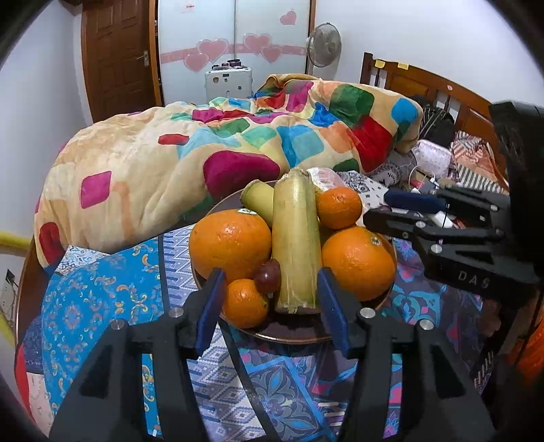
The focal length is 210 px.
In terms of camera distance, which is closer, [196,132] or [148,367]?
[148,367]

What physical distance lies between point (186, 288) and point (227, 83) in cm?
158.5

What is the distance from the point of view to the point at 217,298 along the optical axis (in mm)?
97

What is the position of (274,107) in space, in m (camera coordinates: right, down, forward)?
(0.007, -0.516, 0.870)

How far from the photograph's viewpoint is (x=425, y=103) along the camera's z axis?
0.81 m

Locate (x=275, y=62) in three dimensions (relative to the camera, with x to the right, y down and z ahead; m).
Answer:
(0.027, -1.509, 1.598)

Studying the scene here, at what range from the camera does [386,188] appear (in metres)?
0.28

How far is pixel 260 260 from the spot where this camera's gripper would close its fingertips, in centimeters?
1.6

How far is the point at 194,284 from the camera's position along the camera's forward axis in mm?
176

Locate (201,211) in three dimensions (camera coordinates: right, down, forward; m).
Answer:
(-0.134, -0.014, 0.378)

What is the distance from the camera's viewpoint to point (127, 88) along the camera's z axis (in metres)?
1.54

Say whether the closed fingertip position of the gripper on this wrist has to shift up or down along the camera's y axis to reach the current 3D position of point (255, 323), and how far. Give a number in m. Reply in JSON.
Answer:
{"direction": "down", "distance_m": 0.033}

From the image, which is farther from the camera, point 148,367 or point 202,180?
point 202,180

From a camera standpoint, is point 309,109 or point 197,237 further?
point 309,109

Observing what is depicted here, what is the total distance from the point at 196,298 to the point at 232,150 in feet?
1.12

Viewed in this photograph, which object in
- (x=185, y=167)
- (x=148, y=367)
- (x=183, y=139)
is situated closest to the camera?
(x=148, y=367)

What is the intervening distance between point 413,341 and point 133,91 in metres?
2.67

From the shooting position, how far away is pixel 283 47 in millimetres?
1512

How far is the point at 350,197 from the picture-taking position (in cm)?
15.1

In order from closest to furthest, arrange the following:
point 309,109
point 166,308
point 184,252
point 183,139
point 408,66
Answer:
point 166,308 → point 184,252 → point 183,139 → point 309,109 → point 408,66

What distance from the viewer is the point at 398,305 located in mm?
156

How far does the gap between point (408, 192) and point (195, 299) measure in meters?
0.18

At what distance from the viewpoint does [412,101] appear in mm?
459

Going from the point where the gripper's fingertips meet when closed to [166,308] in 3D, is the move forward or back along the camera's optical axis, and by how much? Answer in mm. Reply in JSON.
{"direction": "forward", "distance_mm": 26}

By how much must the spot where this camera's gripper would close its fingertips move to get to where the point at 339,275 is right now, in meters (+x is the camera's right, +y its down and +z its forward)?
(0.044, 0.002, 0.000)

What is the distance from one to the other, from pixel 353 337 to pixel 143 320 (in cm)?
17.0

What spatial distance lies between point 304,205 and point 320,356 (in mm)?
115
